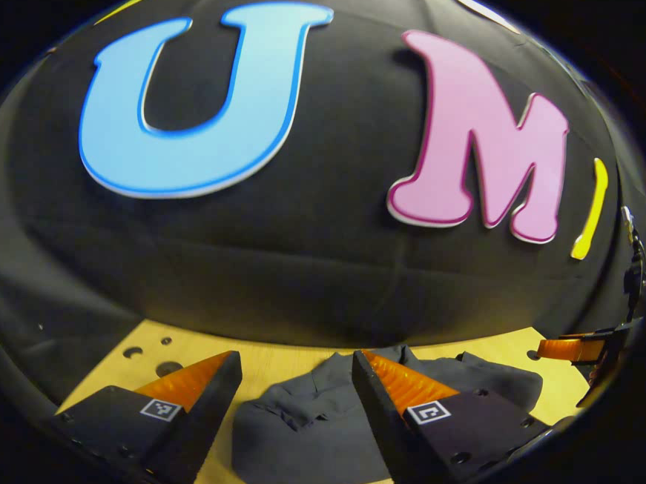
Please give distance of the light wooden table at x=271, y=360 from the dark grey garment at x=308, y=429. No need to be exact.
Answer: 18 centimeters.
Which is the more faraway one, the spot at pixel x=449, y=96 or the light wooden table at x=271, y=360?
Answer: The light wooden table at x=271, y=360.
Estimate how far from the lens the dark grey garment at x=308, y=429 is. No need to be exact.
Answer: 24 centimeters.
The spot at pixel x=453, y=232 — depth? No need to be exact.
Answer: 27 centimeters.
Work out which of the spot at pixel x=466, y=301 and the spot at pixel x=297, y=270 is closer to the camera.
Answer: The spot at pixel x=297, y=270.
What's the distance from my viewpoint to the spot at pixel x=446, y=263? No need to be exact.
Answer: 30 centimeters.
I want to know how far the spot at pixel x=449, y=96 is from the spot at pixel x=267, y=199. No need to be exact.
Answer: 25 centimeters.
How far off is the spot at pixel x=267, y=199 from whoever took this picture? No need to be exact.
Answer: 24 centimeters.
